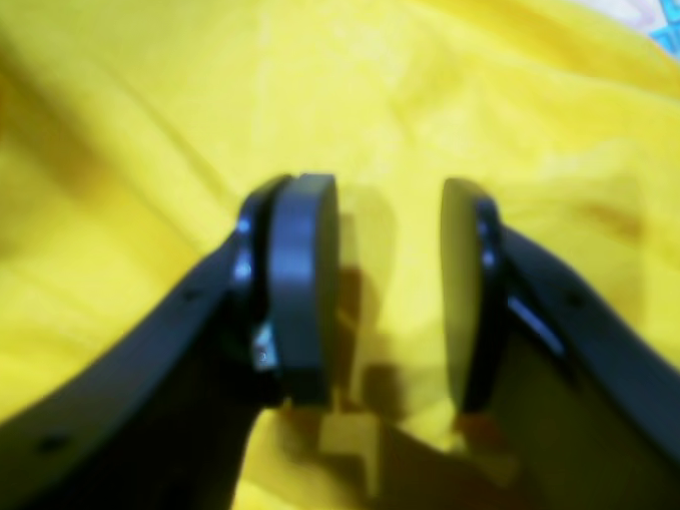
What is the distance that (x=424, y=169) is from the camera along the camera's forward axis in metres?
0.139

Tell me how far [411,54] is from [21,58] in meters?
0.100

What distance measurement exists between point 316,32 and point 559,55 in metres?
0.064

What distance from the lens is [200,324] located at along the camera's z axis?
77 mm

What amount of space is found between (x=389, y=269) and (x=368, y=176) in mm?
24

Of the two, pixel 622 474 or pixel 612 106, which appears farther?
pixel 612 106

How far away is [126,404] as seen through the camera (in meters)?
0.063

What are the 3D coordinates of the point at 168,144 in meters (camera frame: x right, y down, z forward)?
(-0.042, -0.028, 0.140)

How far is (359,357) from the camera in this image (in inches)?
5.40

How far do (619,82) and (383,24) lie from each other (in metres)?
0.064

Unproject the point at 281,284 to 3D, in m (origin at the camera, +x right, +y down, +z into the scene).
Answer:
(-0.009, 0.004, 0.086)

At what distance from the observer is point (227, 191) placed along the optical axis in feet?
0.453

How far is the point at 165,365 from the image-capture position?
0.229ft

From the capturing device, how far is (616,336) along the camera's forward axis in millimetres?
70

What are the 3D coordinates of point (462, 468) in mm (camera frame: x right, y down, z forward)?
(30, 52, 133)

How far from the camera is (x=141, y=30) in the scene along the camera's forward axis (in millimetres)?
143

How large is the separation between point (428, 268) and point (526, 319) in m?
0.058

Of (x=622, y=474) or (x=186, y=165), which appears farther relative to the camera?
(x=186, y=165)

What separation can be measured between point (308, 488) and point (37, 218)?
0.097 m

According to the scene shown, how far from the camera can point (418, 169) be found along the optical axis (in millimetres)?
139

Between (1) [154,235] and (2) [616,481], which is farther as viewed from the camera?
(1) [154,235]
